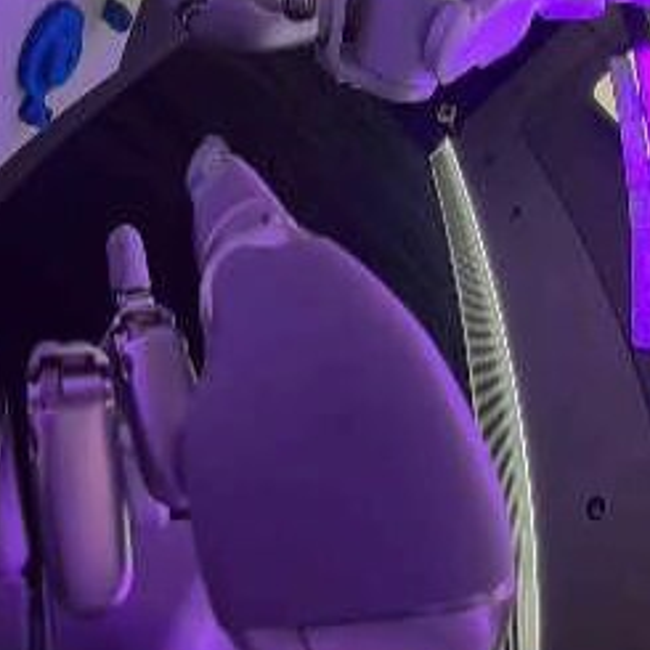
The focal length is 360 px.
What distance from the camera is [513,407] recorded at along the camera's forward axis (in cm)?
155.7

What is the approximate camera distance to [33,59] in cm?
14.8

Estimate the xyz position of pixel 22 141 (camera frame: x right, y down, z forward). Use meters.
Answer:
(-0.238, -0.123, 0.204)

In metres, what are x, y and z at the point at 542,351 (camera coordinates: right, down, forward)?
(1.024, 0.102, 1.566)

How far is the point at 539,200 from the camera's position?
1.866m

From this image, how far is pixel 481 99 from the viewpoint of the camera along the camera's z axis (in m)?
2.484

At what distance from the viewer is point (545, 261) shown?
1.720 m

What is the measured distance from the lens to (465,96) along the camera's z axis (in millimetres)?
2451

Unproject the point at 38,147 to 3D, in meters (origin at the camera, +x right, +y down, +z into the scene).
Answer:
(-0.265, -0.140, 0.249)

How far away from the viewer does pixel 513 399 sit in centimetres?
157.6

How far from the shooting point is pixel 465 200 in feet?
7.470

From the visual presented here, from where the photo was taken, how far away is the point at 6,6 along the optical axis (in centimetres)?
10.8
